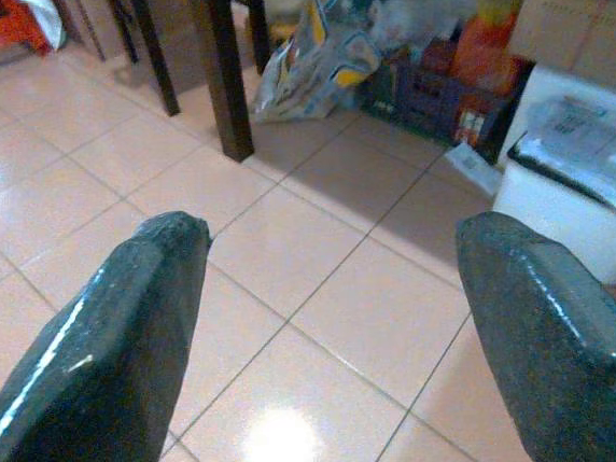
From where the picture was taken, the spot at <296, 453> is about 72.4 cm away.
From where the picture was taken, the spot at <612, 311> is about 6.0 cm away.
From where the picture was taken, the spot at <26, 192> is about 110.2 cm away.
